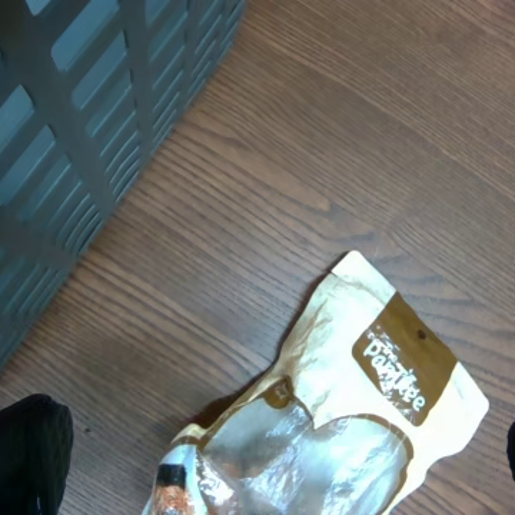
If the gripper were to line up with the beige snack pouch, would it shift left or right?
Answer: right
would 9.5 cm of forward travel leave the gripper short of the beige snack pouch
Answer: yes
